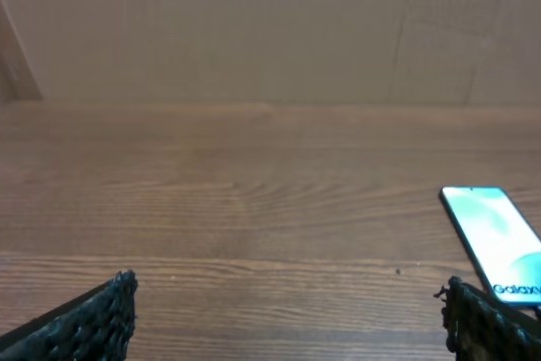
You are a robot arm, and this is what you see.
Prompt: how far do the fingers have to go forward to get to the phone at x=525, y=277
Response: 0.150m

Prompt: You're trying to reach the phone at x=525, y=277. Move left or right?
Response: right

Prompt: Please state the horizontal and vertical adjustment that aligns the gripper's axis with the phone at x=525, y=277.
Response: 0.207m to the right / 0.131m down

